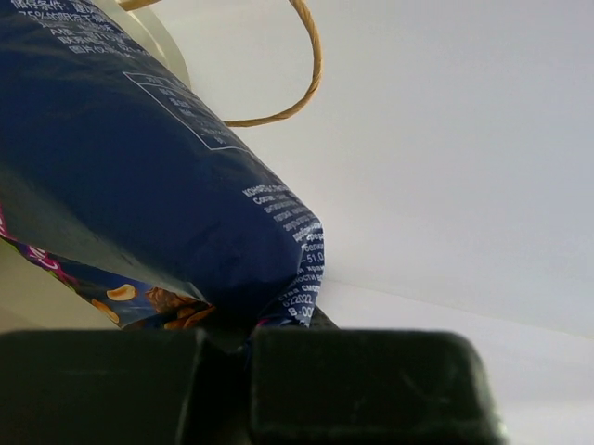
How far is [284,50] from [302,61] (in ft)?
0.08

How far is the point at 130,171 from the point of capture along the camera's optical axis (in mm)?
101

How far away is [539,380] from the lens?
795 mm

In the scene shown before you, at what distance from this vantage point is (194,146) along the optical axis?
10.9 cm

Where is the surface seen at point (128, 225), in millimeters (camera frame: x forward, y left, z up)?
(97, 43, 0)

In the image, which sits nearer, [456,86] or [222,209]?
[222,209]

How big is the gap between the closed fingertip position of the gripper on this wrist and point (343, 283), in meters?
0.96

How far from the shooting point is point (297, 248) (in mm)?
103

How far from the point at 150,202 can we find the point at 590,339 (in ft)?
3.38

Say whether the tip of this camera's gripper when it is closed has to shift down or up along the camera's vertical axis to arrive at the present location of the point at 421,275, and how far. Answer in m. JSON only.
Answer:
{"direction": "down", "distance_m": 0.099}

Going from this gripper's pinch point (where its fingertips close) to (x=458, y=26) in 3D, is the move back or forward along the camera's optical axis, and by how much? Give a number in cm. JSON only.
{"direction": "forward", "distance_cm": 18.7}

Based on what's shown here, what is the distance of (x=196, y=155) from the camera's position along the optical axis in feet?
0.35

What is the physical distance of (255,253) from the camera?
99 mm

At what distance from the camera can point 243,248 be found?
0.10 metres

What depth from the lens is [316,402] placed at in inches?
1.18

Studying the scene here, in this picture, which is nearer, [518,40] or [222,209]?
[222,209]

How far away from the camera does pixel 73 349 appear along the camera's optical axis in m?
0.03

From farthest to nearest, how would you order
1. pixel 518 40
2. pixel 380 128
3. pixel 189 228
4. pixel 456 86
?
pixel 380 128, pixel 456 86, pixel 518 40, pixel 189 228

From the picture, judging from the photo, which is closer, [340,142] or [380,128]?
[380,128]

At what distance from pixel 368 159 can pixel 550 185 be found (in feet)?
0.79

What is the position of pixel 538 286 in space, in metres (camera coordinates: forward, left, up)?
(0.698, -0.482, -0.116)

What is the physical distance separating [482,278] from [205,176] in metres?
0.79

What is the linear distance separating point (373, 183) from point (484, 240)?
0.735ft

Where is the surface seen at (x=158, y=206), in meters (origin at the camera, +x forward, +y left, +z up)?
(0.099, 0.036, 0.005)

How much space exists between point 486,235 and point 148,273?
2.085ft

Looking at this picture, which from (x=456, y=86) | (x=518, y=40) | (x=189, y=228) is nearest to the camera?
(x=189, y=228)

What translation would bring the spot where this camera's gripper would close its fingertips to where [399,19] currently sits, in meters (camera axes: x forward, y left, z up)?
(0.201, -0.112, 0.217)
